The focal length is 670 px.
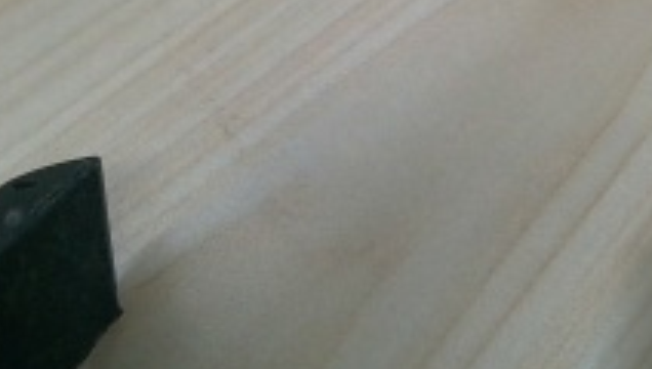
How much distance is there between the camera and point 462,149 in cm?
10.9

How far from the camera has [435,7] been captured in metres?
0.121

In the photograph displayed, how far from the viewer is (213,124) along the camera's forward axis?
0.113m

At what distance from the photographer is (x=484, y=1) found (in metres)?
0.122

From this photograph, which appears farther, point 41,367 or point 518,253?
point 518,253

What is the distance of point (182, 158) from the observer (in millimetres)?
111

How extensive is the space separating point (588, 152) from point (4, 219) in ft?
0.280

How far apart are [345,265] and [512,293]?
0.025m

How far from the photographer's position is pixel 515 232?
10.3cm

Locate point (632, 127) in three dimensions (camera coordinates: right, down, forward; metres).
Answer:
(0.052, -0.010, 0.109)

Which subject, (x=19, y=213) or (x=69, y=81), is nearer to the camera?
(x=19, y=213)

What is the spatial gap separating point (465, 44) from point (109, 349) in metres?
0.077

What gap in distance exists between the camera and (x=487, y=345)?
9.6 centimetres

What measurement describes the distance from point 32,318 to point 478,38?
8.4 cm

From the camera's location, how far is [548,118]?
0.111 meters

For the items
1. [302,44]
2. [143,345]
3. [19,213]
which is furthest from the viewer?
[302,44]

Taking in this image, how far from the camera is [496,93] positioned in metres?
0.113

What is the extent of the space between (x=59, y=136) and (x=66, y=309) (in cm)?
4.5

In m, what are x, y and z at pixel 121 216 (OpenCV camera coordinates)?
(-0.032, 0.005, 0.107)

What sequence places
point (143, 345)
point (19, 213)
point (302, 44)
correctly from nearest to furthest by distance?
point (19, 213)
point (143, 345)
point (302, 44)

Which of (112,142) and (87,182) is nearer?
(87,182)

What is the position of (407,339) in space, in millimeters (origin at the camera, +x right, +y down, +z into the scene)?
(12, 22, 97)
